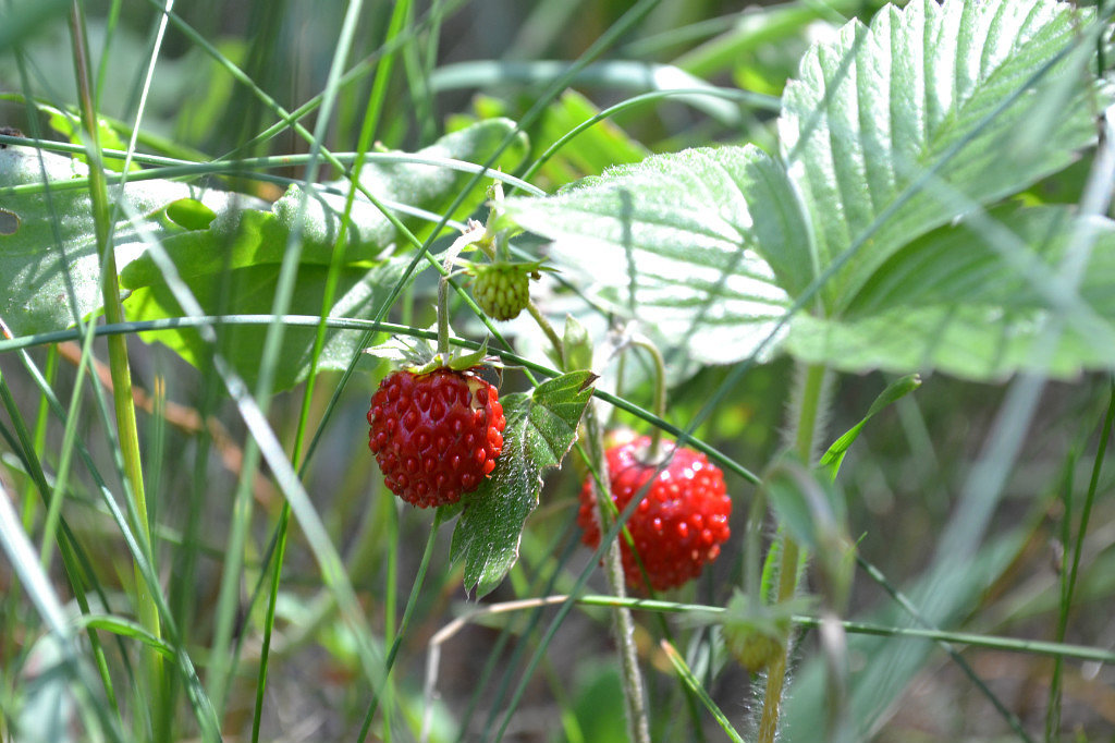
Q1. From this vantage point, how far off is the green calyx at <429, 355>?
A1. 11.7 centimeters

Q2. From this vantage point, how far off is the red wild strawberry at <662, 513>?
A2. 12.8 centimeters

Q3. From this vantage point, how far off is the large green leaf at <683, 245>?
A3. 10.6 centimeters

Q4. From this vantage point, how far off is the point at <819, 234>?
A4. 10.9 centimeters

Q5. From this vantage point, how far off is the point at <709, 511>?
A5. 13.0 centimeters

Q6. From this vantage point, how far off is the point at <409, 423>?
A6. 11.1 centimeters

